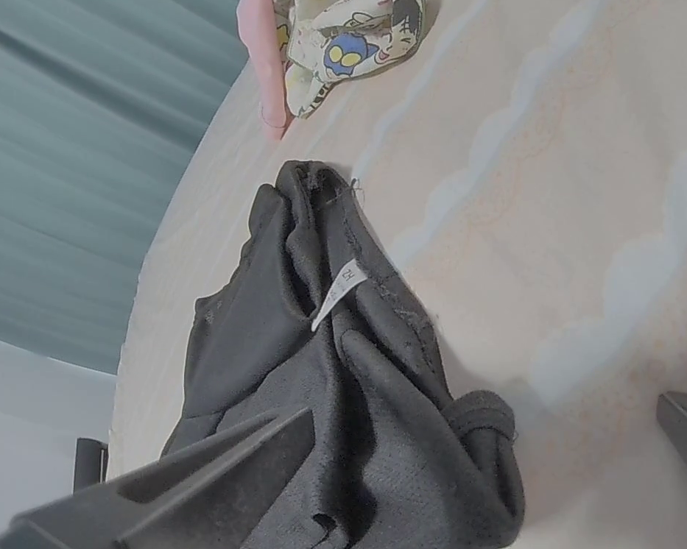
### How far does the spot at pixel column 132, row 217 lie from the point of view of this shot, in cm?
183.6 cm

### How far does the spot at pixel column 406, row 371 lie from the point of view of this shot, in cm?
12.3 cm

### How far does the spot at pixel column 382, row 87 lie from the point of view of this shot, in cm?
21.4 cm

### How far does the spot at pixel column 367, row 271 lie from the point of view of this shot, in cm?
15.8 cm

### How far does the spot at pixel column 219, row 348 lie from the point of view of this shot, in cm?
23.9 cm

